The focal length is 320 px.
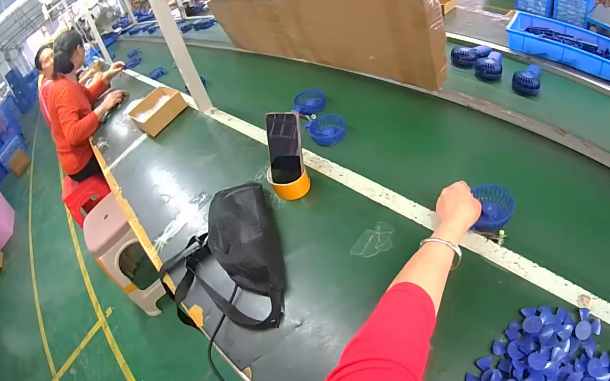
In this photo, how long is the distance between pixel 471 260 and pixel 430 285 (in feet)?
0.568

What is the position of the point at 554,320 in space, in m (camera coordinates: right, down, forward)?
(0.361, 0.194, 0.340)

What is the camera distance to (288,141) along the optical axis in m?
0.638

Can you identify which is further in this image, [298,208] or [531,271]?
[298,208]

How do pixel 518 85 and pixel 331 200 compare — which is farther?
pixel 518 85

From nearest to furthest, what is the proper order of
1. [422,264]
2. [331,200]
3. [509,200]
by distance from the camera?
[422,264] < [509,200] < [331,200]

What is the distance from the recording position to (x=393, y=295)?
0.338 meters

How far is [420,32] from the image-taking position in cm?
64.0

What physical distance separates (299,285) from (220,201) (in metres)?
0.216

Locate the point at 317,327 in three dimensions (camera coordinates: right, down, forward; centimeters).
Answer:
(1.5, 21.8, 48.3)

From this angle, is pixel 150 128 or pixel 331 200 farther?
pixel 150 128

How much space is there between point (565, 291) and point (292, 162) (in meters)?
0.558

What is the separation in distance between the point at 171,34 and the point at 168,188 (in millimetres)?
446

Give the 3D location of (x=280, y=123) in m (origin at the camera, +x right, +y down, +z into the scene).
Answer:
(-0.051, -0.135, 0.645)

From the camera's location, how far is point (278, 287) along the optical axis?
51.7cm

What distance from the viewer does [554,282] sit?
387mm

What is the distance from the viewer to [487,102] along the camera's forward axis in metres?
0.711

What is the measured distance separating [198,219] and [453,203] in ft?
1.782

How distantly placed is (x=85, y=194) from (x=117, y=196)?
0.887m

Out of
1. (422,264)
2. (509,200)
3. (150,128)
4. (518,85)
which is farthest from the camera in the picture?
(150,128)

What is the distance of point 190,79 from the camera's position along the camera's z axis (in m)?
0.919

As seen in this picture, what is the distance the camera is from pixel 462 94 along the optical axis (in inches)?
29.98

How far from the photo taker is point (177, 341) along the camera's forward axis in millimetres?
1234
